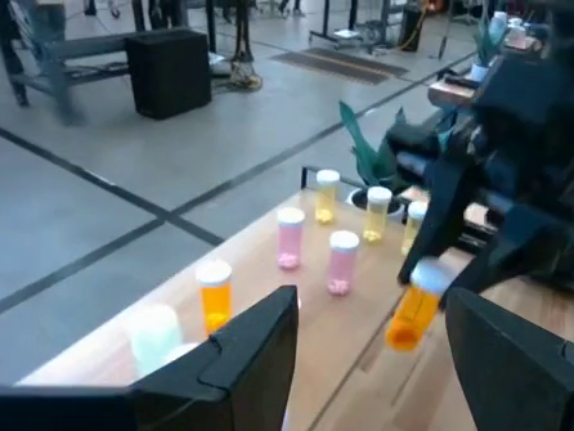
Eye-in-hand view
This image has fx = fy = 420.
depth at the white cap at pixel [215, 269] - 33.5 centimeters.
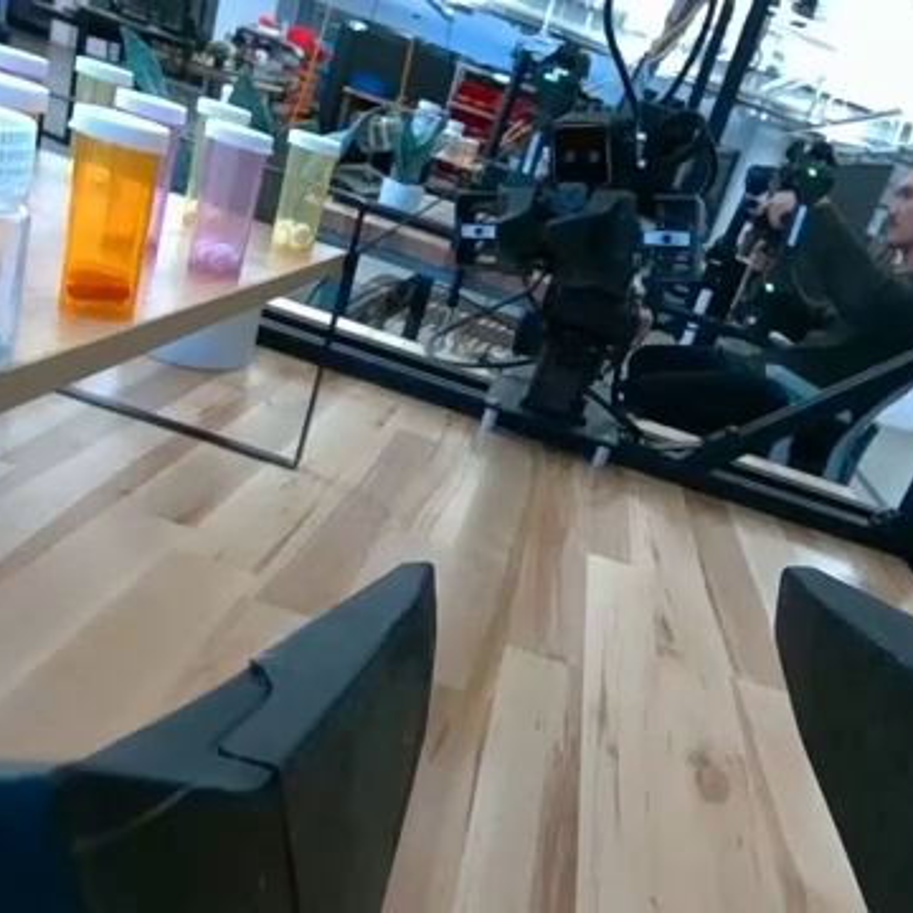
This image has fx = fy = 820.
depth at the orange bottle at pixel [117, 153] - 24.3 centimeters.
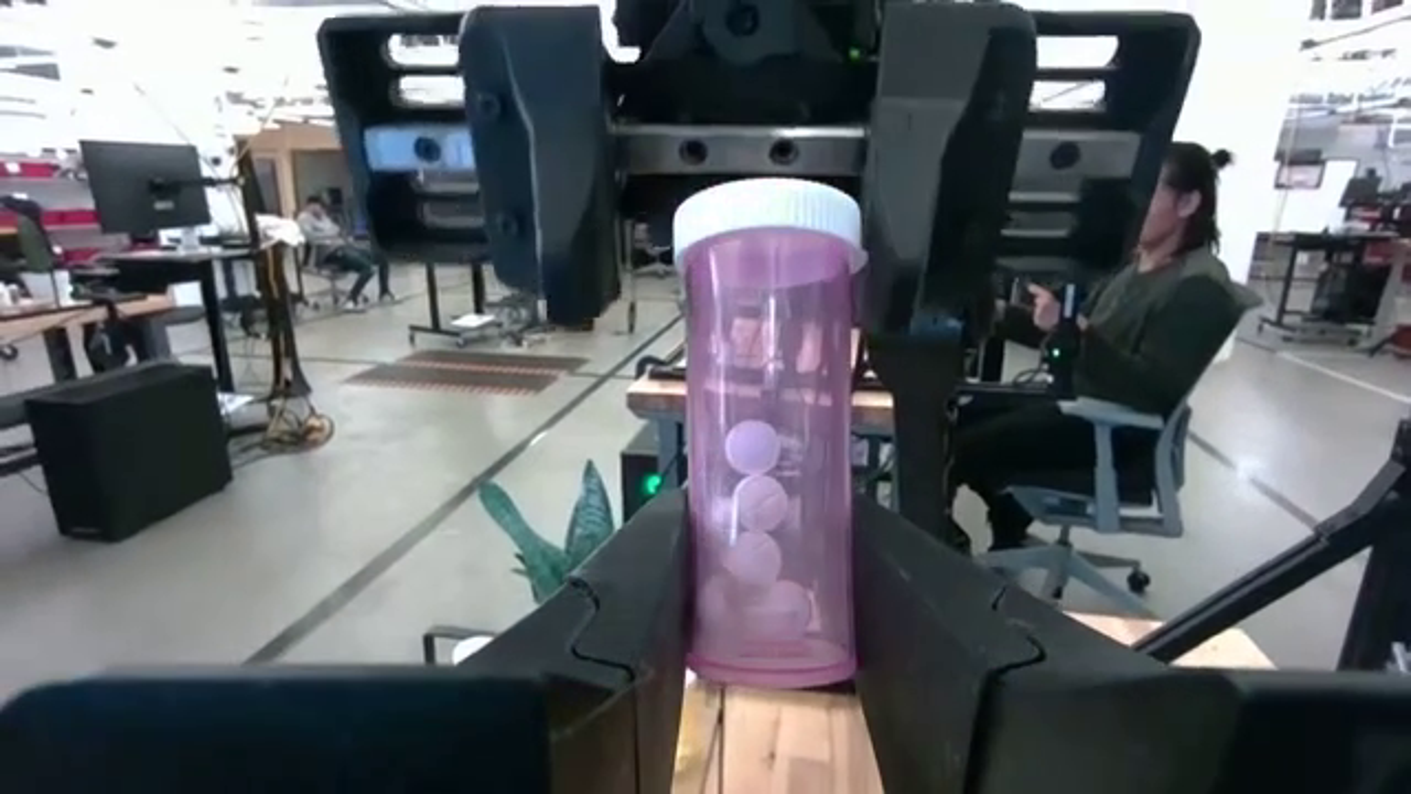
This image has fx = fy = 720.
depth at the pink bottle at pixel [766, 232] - 9.7 centimeters.
